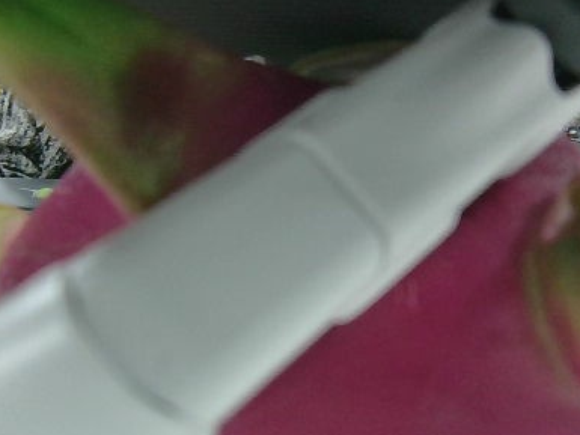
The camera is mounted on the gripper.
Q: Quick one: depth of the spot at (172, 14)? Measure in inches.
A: 4
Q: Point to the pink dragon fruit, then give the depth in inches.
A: (427, 432), 3 inches
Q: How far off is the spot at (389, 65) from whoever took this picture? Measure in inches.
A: 3
